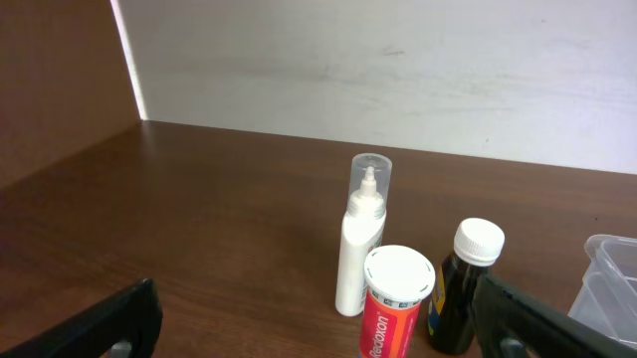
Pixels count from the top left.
Guess how far the point at column 573, row 193 is from the lens. Round it.
Answer:
48 centimetres
Out of the point at column 493, row 148 and the point at column 304, row 188, which one is the farther away?
Answer:
The point at column 493, row 148
The point at column 309, row 285 is how far from the camera? Round it.
Answer:
32 centimetres
Of the two, the point at column 49, row 49 and the point at column 369, row 204, which one is farther back?
Answer:
The point at column 49, row 49
distance from camera to the point at column 533, row 48? Round it.
Answer:
49 centimetres
Estimate the real-world distance between the point at column 49, row 49 and the point at column 533, row 48. Round it.
Answer:
76 centimetres
